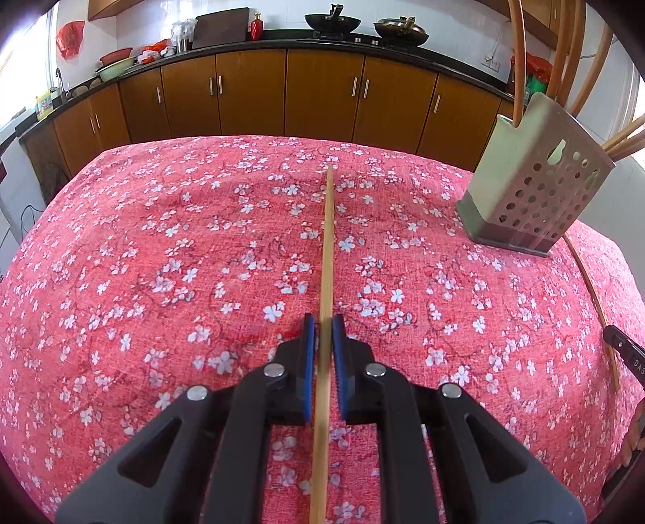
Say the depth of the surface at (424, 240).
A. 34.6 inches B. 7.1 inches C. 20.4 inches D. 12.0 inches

B

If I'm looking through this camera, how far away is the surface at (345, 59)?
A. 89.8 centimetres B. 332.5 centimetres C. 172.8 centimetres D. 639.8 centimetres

A

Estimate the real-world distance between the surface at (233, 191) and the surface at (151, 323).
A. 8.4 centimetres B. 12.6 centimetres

B

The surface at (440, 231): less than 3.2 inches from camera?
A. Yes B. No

B

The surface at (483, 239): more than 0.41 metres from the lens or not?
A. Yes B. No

B

